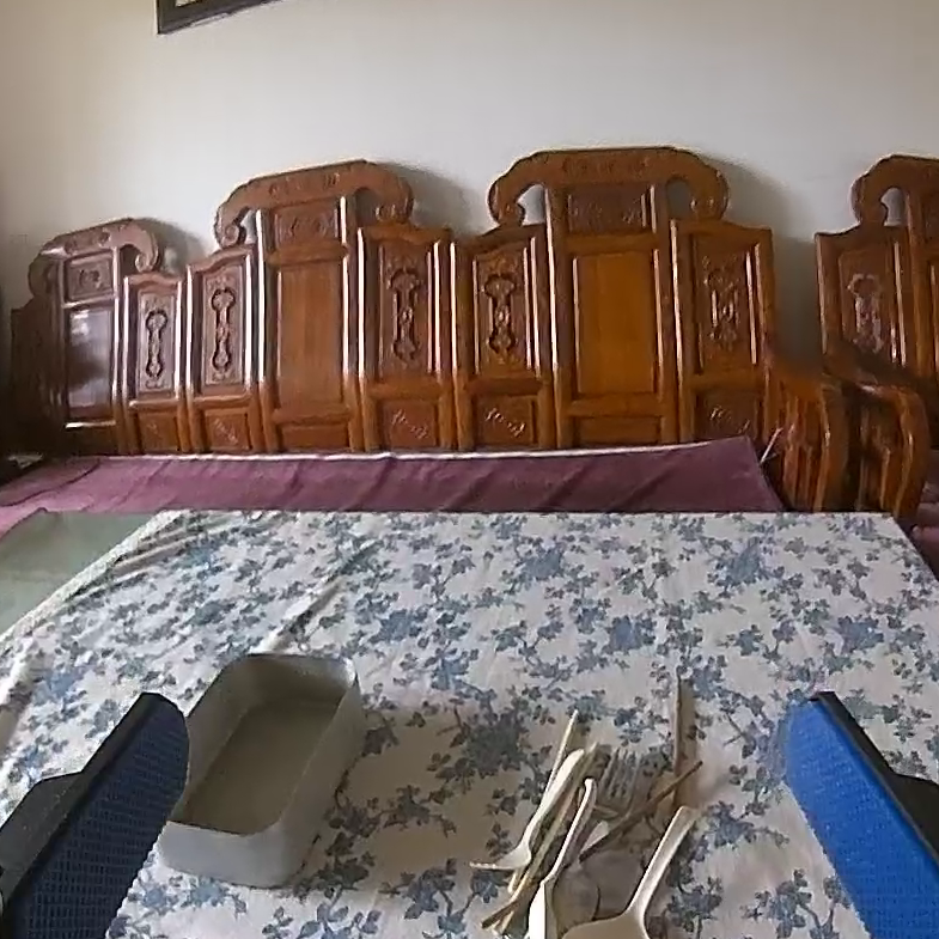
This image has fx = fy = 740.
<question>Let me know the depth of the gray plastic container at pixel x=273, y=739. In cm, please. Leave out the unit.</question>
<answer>56.7</answer>
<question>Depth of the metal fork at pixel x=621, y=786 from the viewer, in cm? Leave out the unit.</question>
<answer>49.7</answer>
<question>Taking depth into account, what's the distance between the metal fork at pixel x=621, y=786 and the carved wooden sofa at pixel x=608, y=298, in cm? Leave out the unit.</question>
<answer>119.6</answer>
